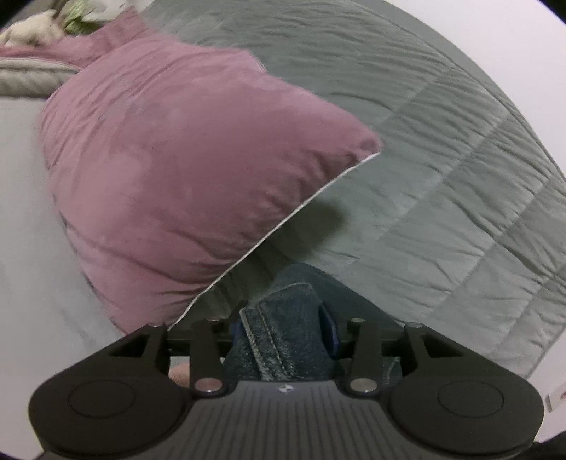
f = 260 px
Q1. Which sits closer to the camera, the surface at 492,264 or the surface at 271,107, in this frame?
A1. That's the surface at 271,107.

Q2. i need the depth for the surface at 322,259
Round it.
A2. Depth: 40 cm.

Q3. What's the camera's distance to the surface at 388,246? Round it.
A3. 37 cm.

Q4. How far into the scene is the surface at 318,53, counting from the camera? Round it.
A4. The depth is 44 cm.

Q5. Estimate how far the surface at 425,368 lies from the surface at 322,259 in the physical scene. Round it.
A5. It comes to 34 cm.

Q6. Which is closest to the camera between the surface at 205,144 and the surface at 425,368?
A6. The surface at 425,368 is closer to the camera.

